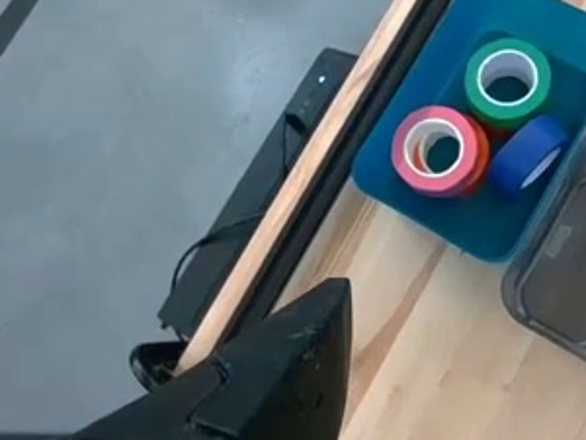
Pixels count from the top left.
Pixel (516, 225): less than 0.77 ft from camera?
no
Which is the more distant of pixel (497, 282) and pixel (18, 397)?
pixel (18, 397)
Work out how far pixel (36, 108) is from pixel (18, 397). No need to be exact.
2 ft
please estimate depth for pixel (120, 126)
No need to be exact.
5 ft
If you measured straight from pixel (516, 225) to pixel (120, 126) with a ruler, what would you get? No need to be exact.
4 ft
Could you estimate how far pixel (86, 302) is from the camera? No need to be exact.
5 ft
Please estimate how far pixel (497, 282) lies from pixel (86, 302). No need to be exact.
4 ft
